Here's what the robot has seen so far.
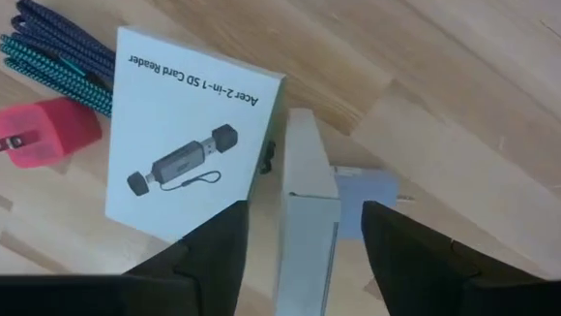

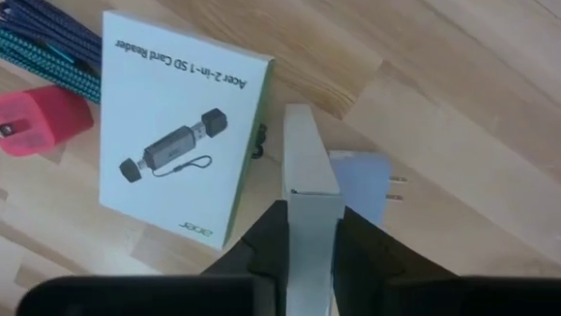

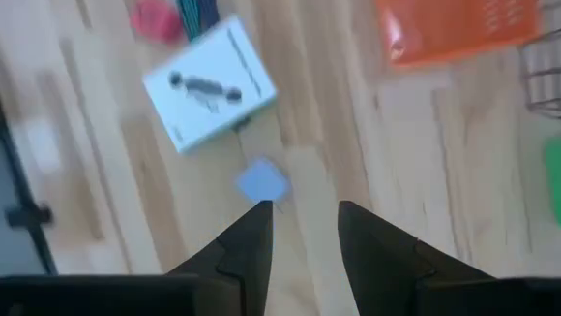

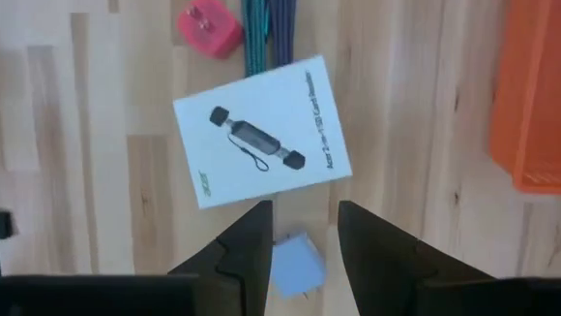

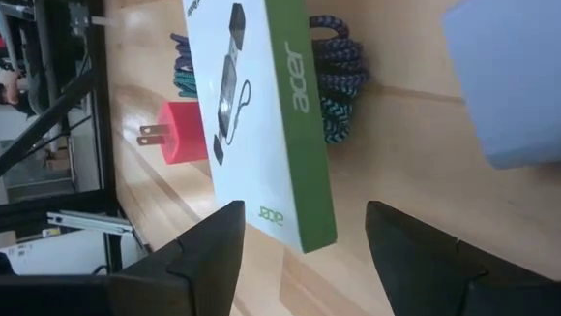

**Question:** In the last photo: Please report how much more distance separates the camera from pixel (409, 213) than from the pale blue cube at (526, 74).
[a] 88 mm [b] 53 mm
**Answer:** [b] 53 mm

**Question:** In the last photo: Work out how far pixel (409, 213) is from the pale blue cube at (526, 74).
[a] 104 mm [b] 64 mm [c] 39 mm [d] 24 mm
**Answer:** [b] 64 mm

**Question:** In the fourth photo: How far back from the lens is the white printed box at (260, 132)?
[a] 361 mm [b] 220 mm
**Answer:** [b] 220 mm

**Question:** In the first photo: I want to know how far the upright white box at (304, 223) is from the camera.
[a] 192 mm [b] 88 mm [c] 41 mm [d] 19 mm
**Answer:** [b] 88 mm

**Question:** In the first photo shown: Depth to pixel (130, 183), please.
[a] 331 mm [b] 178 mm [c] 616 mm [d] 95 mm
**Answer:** [b] 178 mm

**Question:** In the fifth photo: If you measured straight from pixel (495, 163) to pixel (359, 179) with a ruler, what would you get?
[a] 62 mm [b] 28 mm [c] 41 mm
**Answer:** [a] 62 mm

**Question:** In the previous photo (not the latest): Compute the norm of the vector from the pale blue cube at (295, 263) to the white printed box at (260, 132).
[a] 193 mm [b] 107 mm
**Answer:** [b] 107 mm

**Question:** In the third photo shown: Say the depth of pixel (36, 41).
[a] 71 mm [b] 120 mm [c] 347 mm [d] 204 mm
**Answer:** [c] 347 mm

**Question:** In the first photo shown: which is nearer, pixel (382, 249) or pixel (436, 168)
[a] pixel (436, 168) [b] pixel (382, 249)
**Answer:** [b] pixel (382, 249)

